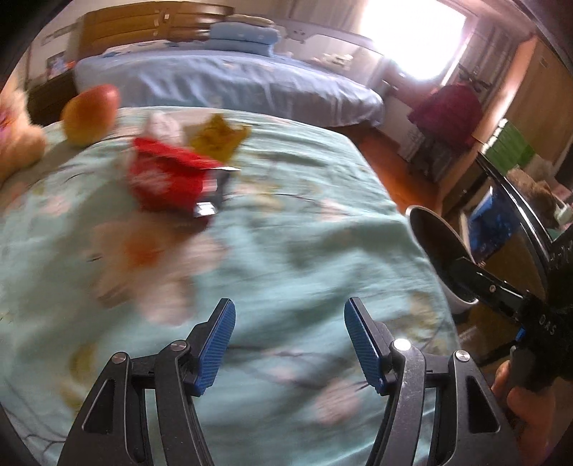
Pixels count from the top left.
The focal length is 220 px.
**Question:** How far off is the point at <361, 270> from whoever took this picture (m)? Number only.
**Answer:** 0.185

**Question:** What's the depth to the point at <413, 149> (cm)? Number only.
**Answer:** 191.6

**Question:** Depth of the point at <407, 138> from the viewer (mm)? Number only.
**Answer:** 1916

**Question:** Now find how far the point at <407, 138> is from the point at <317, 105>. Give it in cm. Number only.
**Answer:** 173.7

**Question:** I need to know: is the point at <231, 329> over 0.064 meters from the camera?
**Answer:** yes

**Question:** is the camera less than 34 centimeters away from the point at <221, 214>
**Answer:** yes

